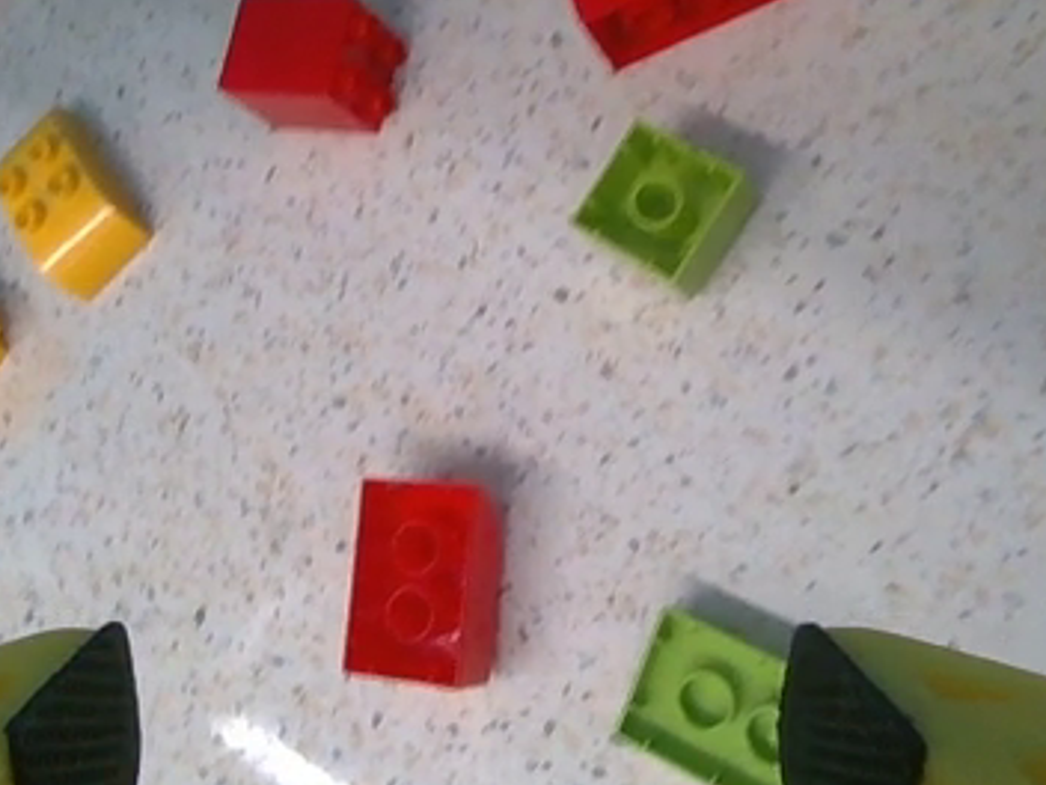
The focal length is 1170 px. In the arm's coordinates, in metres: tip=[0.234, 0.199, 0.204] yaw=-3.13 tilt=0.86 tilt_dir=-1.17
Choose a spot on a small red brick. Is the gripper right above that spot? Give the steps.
Small red brick: pixel (423, 575)
Spot straight below the gripper: (801, 651)
Error right in the image ≈ -0.085 m
Error up in the image ≈ 0.019 m
Image right, in the arm's axes = (cos(yaw), sin(yaw)) = (cos(-3.13), sin(-3.13)) = (-1.000, -0.012)
Image up, in the arm's axes = (-sin(yaw), cos(yaw)) = (0.012, -1.000)
Move = error right * image right + error up * image up = -0.085 * (-1.000, -0.012) + 0.019 * (0.012, -1.000) = (0.085, -0.018) m
Goal = tip + move = (0.234, 0.199) + (0.085, -0.018) = (0.319, 0.181) m
Distance to move = sqrt(0.085^2 + (-0.018)^2) = 0.087 m
Lined up (within 0.02 m)? 0.087 >= 0.02, so no
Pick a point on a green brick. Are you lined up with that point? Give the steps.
Green brick: pixel (720, 703)
Spot straight below the gripper: (801, 651)
Error right in the image ≈ -0.017 m
Error up in the image ≈ -0.011 m
Image right, in the arm's axes = (cos(yaw), sin(yaw)) = (cos(-3.13), sin(-3.13)) = (-1.000, -0.012)
Image up, in the arm's axes = (-sin(yaw), cos(yaw)) = (0.012, -1.000)
Move = error right * image right + error up * image up = -0.017 * (-1.000, -0.012) + (-0.011) * (0.012, -1.000) = (0.017, 0.011) m
Goal = tip + move = (0.234, 0.199) + (0.017, 0.011) = (0.251, 0.210) m
Distance to move = sqrt(0.017^2 + 0.011^2) = 0.02025 m
Lined up (within 0.02 m)? 0.02025 >= 0.02, so no
